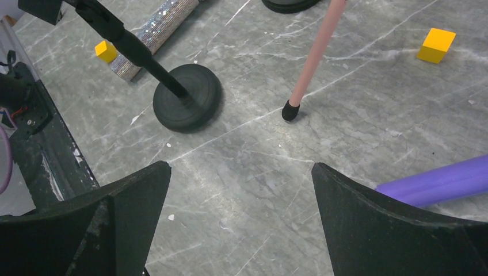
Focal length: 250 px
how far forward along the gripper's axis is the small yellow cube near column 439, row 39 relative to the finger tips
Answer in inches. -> 7.1 in
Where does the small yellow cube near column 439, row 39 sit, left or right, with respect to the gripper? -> Right
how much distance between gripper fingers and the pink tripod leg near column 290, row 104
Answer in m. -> 0.180 m
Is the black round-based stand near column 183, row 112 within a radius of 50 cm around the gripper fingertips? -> Yes
